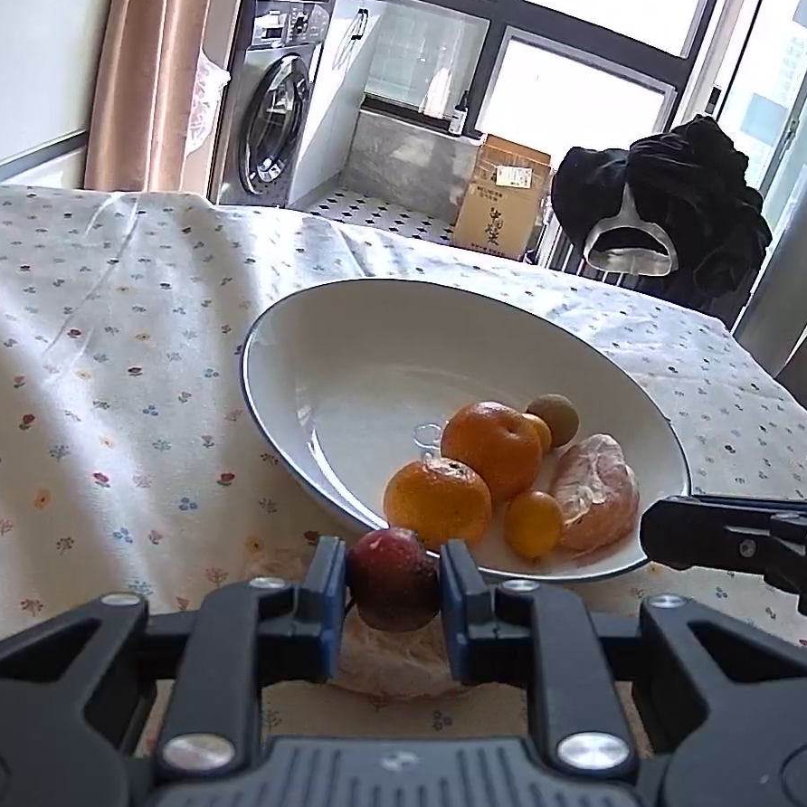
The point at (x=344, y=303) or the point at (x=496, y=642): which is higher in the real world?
the point at (x=496, y=642)
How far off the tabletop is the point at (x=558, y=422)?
0.024 metres
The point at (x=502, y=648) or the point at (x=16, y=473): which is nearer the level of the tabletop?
the point at (x=16, y=473)
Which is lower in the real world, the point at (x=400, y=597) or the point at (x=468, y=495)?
the point at (x=468, y=495)
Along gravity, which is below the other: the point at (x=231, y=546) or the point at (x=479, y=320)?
the point at (x=231, y=546)
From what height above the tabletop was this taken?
0.192 metres
